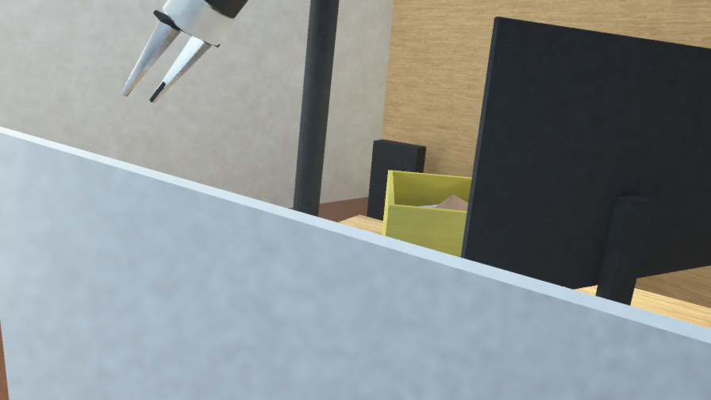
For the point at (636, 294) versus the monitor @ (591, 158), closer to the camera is the monitor @ (591, 158).
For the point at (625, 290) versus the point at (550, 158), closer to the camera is the point at (550, 158).
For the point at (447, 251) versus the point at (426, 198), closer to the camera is the point at (447, 251).
